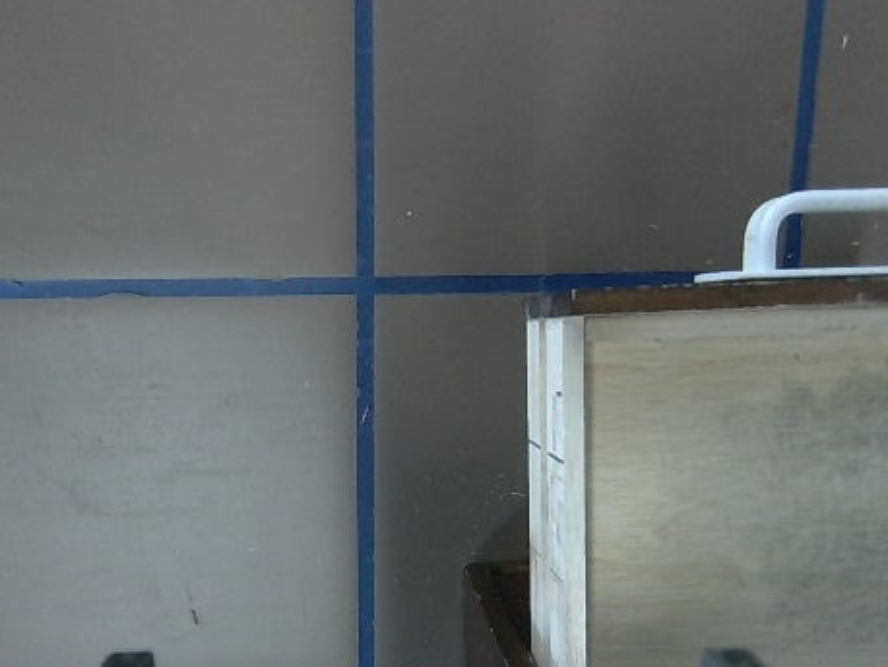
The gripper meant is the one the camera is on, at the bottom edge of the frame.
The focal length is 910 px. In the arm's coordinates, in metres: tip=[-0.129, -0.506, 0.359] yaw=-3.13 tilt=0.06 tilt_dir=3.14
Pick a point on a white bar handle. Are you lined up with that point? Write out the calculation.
White bar handle: at (879, 198)
Spot straight below the gripper: (360, 378)
Gap right in the picture ≈ 0.199 m
Gap up in the picture ≈ 0.088 m
Picture right, in the arm's axes = (cos(yaw), sin(yaw)) = (cos(-3.13), sin(-3.13)) = (-1.000, -0.012)
Picture up, in the arm's axes = (-sin(yaw), cos(yaw)) = (0.012, -1.000)
Move = gap right × picture right + gap up × picture up = 0.199 × (-1.000, -0.012) + 0.088 × (0.012, -1.000) = (-0.198, -0.090) m
New position = tip + move = (-0.129, -0.506) + (-0.198, -0.090) = (-0.327, -0.596) m
Length of the move = √((-0.198)² + (-0.090)²) = 0.217 m
Lined up (within 0.02 m)? 0.217 ≥ 0.02, so no
